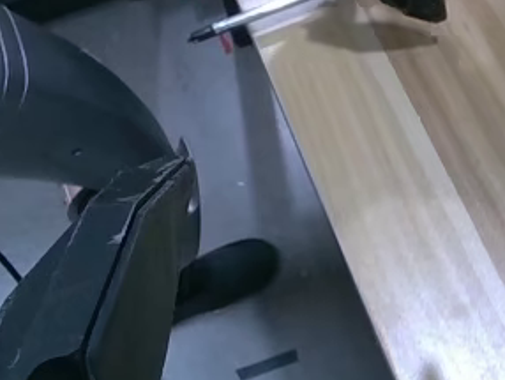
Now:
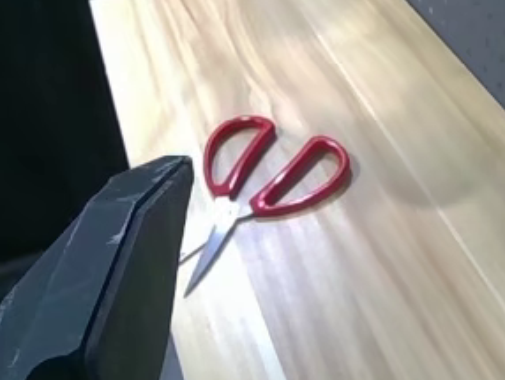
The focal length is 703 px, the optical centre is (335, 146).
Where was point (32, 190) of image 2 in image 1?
out of view
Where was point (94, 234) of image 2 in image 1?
on the gripper
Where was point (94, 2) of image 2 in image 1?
out of view
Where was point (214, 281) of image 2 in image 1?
out of view
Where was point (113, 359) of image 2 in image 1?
on the gripper
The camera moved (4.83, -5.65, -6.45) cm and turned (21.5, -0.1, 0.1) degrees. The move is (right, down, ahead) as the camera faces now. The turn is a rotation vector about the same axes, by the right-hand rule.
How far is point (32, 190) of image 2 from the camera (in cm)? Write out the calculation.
Same point in image 1: out of view, so can't triangulate
Depth ≈ 111.9 cm
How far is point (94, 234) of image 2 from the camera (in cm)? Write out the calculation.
Same point in image 1: it moves with the camera, so can't triangulate
Depth ≈ 9.5 cm
